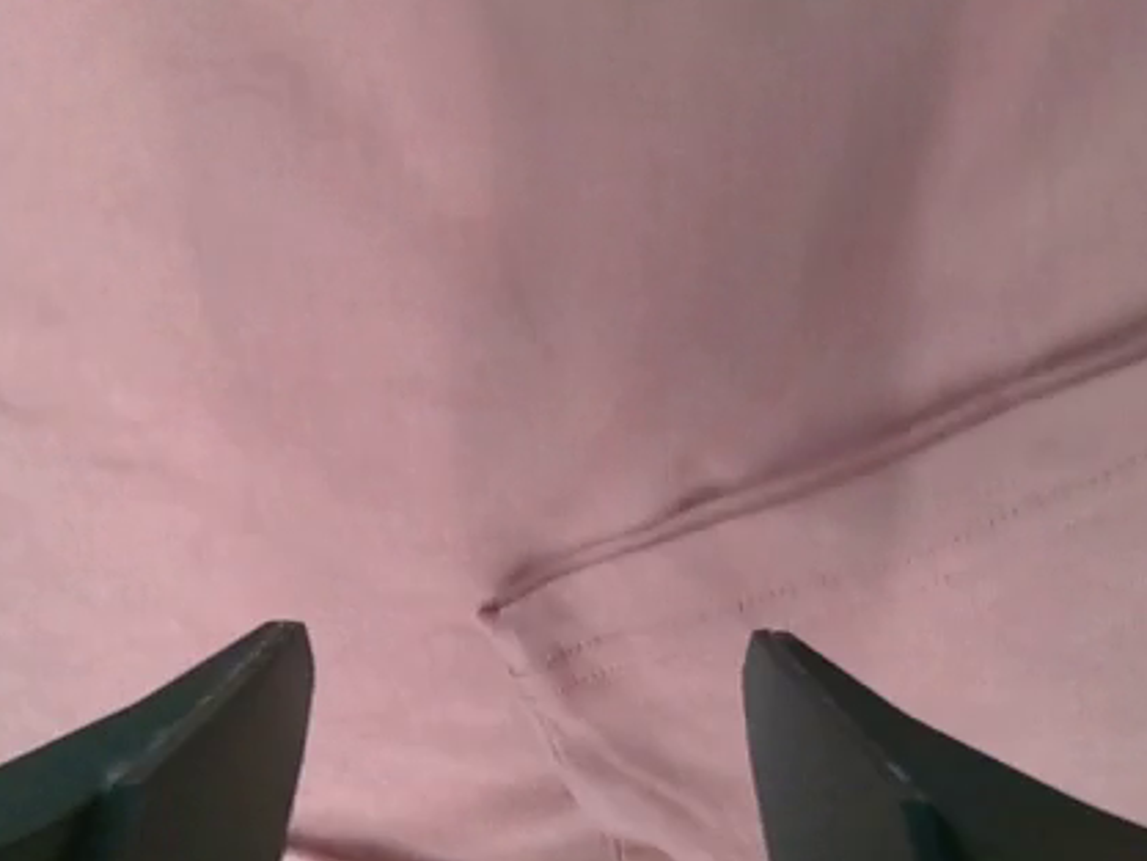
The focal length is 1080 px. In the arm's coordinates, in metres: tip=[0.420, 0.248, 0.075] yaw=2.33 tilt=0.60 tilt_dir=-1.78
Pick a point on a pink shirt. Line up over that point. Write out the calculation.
Pink shirt: at (540, 279)
Spot straight below the gripper: (634, 511)
Offset right in the image ≈ -0.018 m
Offset up in the image ≈ 0.041 m
Image right, in the arm's axes = (cos(yaw), sin(yaw)) = (cos(2.33), sin(2.33)) = (-0.688, 0.725)
Image up, in the arm's axes = (-sin(yaw), cos(yaw)) = (-0.725, -0.688)
Move = offset right × image right + offset up × image up = -0.018 × (-0.688, 0.725) + 0.041 × (-0.725, -0.688) = (-0.017, -0.041) m
Goal = tip + move = (0.420, 0.248) + (-0.017, -0.041) = (0.403, 0.207) m
Distance to move = √((-0.017)² + (-0.041)²) = 0.044 m
Lined up already (within 0.02 m)? 0.044 ≥ 0.02, so no
